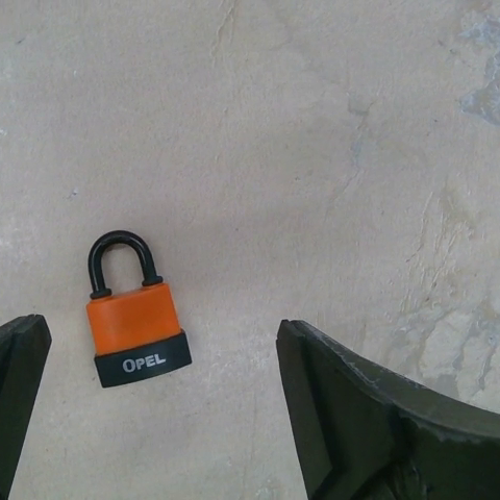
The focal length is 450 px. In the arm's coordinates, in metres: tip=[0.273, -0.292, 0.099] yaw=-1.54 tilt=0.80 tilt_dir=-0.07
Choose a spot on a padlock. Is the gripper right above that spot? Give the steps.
Padlock: at (135, 318)
Going straight down, the gripper lands at: (151, 297)
Gap right in the picture ≈ -0.007 m
Gap up in the picture ≈ -0.010 m
Picture right, in the arm's axes = (cos(yaw), sin(yaw)) = (cos(-1.54), sin(-1.54)) = (0.031, -1.000)
Picture up, in the arm's axes = (-sin(yaw), cos(yaw)) = (1.000, 0.031)
Move = gap right × picture right + gap up × picture up = -0.007 × (0.031, -1.000) + (-0.010) × (1.000, 0.031) = (-0.010, 0.007) m
Goal = tip + move = (0.273, -0.292) + (-0.010, 0.007) = (0.263, -0.285) m
Distance to move = √((-0.010)² + 0.007²) = 0.012 m
Lined up (within 0.02 m)? 0.012 < 0.02, so yes
